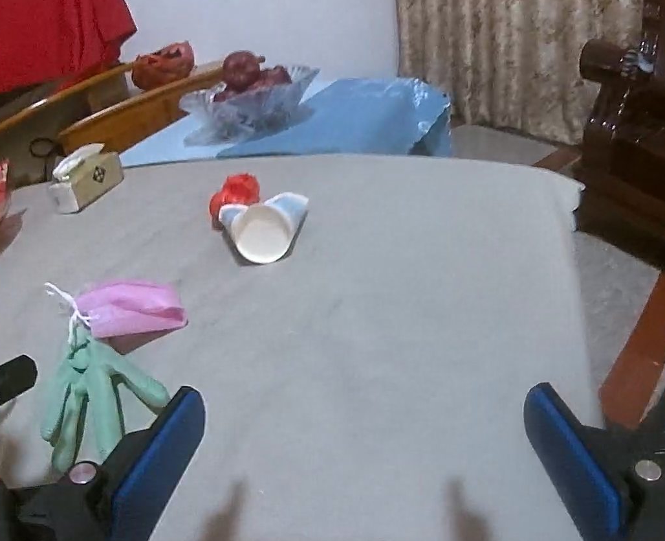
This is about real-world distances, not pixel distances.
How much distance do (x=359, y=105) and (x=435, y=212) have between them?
1.528 feet

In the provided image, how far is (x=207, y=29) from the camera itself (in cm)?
151.7

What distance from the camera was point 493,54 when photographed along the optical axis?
1.824 meters

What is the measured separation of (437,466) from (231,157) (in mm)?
538

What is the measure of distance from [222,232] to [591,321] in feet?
2.899

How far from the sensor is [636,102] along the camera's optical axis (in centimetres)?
94.2

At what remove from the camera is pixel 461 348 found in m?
0.233

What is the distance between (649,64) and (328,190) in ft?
5.022

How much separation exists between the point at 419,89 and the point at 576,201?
638 mm

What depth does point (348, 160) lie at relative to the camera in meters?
0.500

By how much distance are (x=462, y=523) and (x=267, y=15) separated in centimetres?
209.1

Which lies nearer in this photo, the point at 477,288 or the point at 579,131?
the point at 477,288

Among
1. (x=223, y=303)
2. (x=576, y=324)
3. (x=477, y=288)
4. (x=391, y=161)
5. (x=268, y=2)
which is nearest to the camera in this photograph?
(x=576, y=324)

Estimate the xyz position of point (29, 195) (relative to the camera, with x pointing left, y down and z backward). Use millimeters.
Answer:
(735, -180, -740)

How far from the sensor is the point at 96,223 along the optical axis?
0.494 metres

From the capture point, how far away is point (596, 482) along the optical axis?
0.059 metres

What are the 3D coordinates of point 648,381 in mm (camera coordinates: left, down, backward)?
(-696, 248, -652)

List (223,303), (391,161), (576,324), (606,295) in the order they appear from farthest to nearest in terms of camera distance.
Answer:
(606,295) → (391,161) → (223,303) → (576,324)

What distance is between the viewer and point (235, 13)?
1.563m

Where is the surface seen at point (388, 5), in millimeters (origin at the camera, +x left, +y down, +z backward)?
(-321, -1680, -2102)

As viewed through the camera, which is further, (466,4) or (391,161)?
(466,4)

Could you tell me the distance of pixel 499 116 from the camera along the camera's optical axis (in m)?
2.009

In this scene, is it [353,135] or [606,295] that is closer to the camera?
[353,135]
